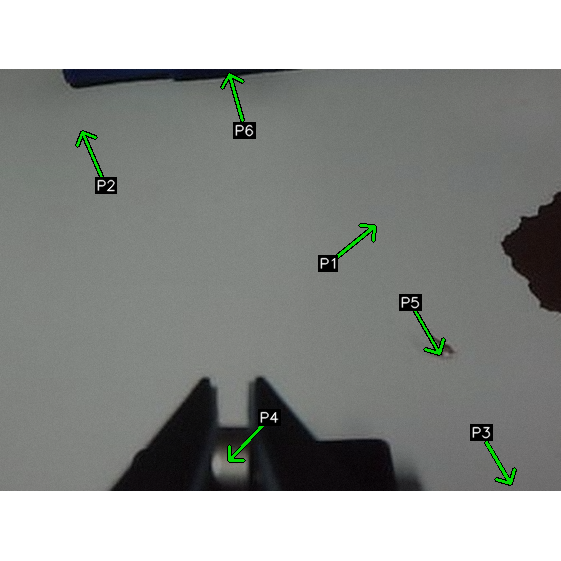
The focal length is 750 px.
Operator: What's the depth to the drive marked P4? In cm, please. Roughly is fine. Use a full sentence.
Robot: The distance between the lens and the drive marked P4 is 9 centimeters.
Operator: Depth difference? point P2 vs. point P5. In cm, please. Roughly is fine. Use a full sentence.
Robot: The difference in camera distance, point P2 minus point P5, is 11 centimeters.
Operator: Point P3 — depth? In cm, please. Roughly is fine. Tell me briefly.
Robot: Point P3 appears at a camera distance of 17 centimeters.
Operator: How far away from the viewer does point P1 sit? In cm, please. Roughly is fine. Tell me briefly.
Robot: Measured from the camera, point P1 is 24 centimeters away.
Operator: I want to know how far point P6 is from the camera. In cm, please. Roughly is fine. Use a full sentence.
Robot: The distance between the camera and point P6 comes out to 33 centimeters.
